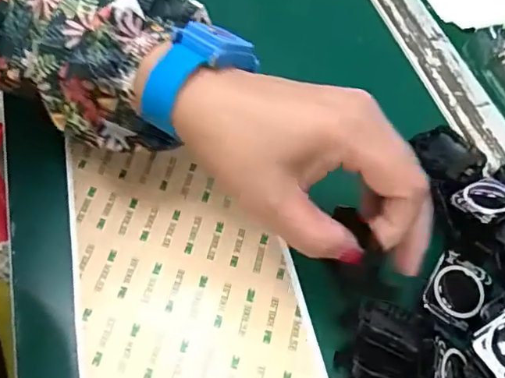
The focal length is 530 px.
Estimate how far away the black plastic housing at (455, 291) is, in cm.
29.3
